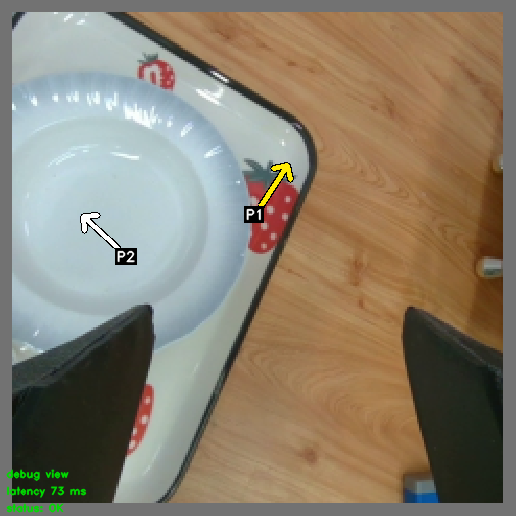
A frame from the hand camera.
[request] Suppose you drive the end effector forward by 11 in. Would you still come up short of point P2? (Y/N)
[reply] N
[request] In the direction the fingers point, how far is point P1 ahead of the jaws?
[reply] Roughly 9.8 in
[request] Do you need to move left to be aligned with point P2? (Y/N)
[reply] Y
